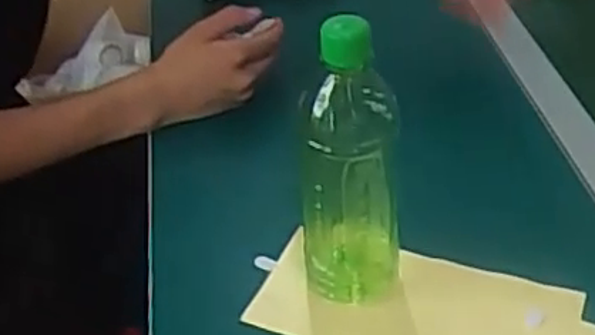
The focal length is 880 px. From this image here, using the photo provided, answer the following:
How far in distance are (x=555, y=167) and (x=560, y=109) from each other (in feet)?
0.205

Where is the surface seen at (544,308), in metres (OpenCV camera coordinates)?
(0.169, 0.097, 0.592)

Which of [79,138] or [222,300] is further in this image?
[79,138]

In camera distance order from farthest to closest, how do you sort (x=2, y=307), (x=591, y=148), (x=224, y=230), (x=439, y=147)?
(x=2, y=307), (x=439, y=147), (x=591, y=148), (x=224, y=230)

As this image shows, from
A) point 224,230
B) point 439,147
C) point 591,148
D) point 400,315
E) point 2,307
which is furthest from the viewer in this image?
point 2,307

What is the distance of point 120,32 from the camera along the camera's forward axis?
1.534m

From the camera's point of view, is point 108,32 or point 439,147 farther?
point 108,32

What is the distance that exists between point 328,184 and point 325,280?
85mm

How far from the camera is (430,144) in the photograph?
847mm

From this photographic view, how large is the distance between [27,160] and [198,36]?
18.0cm

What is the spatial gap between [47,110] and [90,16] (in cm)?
90.1

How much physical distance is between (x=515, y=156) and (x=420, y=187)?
4.36 inches

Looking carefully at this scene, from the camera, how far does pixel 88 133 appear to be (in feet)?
2.556

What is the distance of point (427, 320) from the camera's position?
1.983ft

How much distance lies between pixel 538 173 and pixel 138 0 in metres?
0.930

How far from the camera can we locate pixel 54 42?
5.408 feet

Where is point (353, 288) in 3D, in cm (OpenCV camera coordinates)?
(3.9, 8.3, 60.4)

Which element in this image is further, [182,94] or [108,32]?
[108,32]

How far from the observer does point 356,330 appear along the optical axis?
23.22 inches

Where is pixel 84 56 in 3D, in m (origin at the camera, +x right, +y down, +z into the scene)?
(-0.374, -0.196, 1.567)

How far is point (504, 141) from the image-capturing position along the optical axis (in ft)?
2.625

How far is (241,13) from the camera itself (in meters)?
0.779

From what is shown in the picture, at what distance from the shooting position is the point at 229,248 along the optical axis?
0.668 meters
